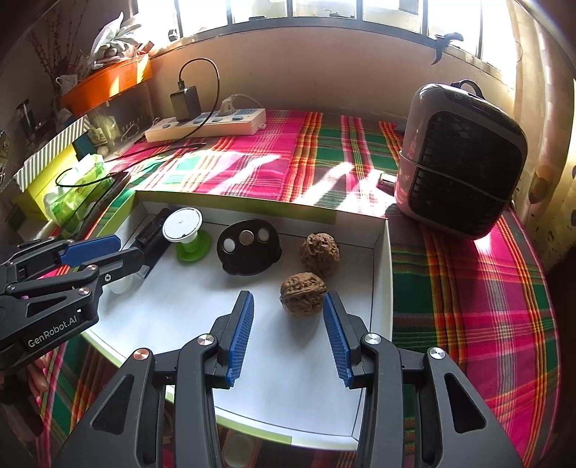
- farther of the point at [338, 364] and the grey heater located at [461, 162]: The grey heater located at [461, 162]
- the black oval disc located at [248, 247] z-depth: 16 centimetres
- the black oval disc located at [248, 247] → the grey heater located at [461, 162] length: 18 centimetres
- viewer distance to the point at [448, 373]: 5 centimetres
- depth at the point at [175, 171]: 27 centimetres
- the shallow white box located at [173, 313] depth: 14 centimetres
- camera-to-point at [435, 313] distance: 13 centimetres
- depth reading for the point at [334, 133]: 33 centimetres
